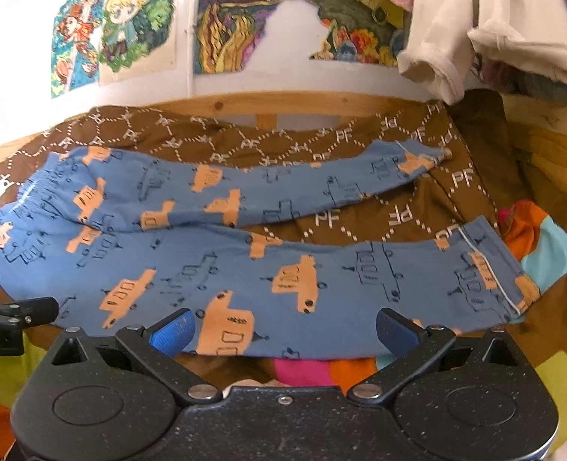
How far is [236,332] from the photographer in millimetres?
184

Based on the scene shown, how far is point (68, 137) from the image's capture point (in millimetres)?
408

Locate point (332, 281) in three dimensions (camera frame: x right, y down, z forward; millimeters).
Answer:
(40, 42, 226)

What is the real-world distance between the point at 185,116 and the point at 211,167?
21.2 cm

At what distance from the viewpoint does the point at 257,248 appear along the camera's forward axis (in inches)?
11.88

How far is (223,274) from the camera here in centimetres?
25.8

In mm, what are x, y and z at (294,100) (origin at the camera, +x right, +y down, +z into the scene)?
(23, -287, 575)

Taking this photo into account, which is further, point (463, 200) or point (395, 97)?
point (395, 97)

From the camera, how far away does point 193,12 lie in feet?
1.78

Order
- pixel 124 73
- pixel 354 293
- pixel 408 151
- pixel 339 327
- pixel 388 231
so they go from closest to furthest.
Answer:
pixel 339 327, pixel 354 293, pixel 388 231, pixel 408 151, pixel 124 73

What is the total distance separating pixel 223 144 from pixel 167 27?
418mm

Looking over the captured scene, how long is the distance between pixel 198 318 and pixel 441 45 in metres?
0.45

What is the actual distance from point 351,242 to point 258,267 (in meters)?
0.11

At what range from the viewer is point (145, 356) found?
67 millimetres

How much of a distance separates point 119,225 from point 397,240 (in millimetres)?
352

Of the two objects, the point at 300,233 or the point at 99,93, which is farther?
the point at 99,93

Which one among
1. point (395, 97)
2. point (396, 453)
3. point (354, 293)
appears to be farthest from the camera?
point (395, 97)

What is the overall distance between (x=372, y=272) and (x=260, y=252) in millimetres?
118

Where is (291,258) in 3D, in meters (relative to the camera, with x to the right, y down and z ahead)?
(0.008, 0.027, 0.278)

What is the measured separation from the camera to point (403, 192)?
33.6cm

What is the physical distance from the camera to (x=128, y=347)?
2.74 inches

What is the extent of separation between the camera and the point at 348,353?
16.3 centimetres

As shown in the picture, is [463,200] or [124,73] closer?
[463,200]
